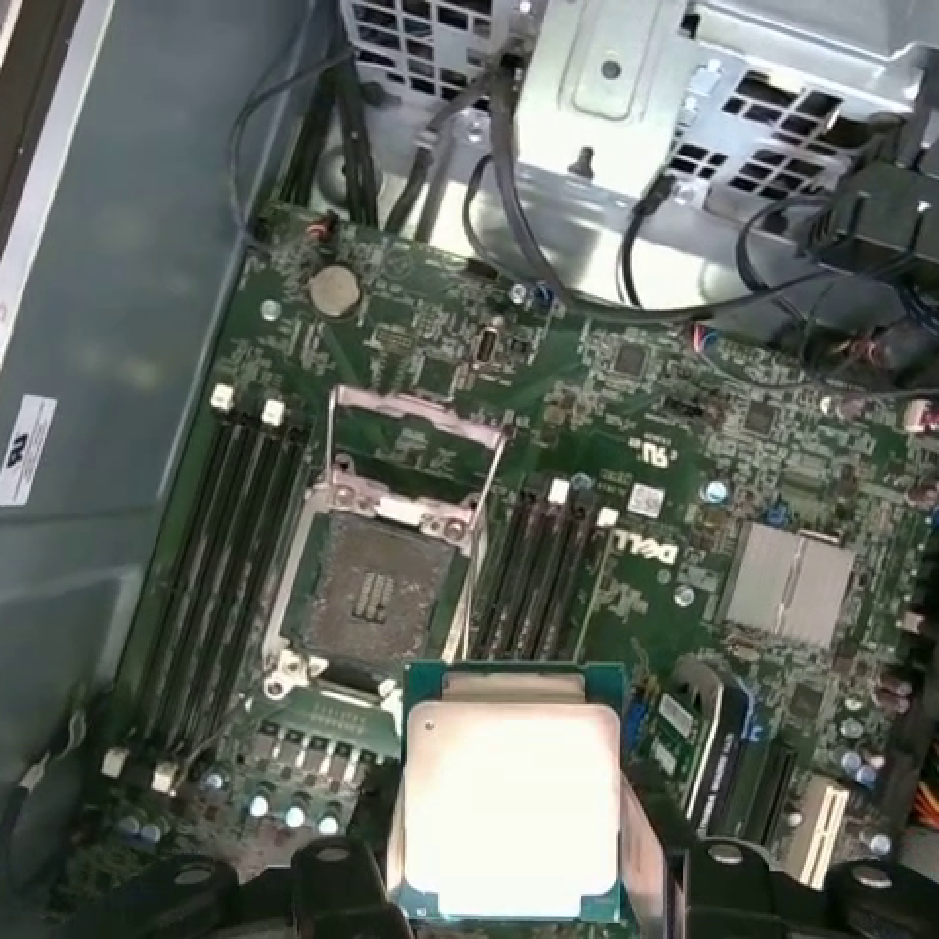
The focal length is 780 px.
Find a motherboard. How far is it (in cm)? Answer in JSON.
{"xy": [447, 468], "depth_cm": 31.6}
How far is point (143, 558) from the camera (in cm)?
30.9
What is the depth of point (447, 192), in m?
0.331
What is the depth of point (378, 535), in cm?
31.2
